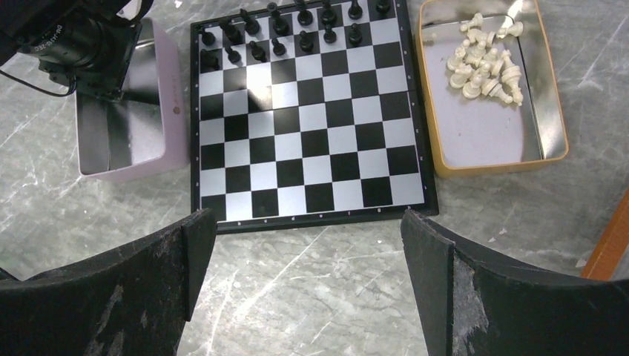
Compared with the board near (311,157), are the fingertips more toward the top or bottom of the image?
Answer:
bottom
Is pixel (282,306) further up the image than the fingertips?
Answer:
no
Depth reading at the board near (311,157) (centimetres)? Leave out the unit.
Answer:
36.9
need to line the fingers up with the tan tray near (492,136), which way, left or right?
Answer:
right
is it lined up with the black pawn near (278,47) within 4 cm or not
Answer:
no
